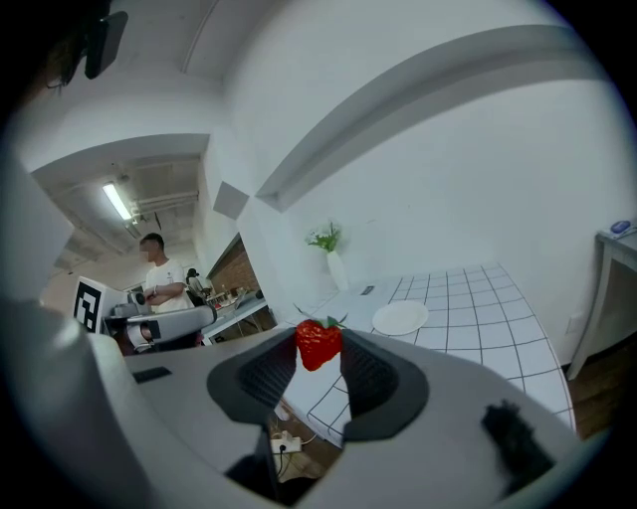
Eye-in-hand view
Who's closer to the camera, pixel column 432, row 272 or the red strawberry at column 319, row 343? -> The red strawberry at column 319, row 343
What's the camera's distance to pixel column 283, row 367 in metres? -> Around 0.086 m
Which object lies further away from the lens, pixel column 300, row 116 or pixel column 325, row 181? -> Pixel column 325, row 181
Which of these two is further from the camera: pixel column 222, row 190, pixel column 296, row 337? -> Pixel column 222, row 190
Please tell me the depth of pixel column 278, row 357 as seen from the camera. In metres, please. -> Around 0.082 m
